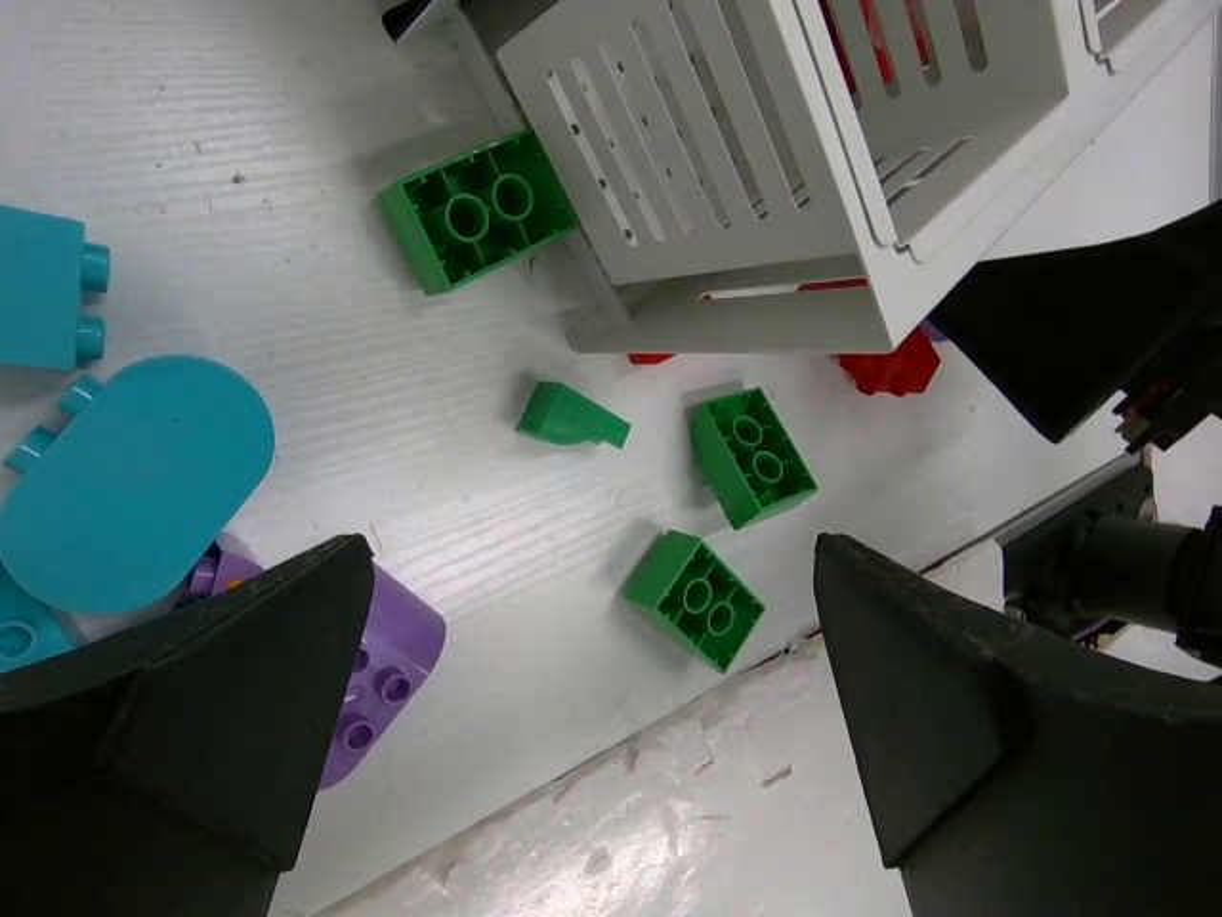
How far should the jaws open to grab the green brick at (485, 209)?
32 mm
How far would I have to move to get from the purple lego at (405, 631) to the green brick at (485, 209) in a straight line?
126 mm
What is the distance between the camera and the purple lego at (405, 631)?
221 mm
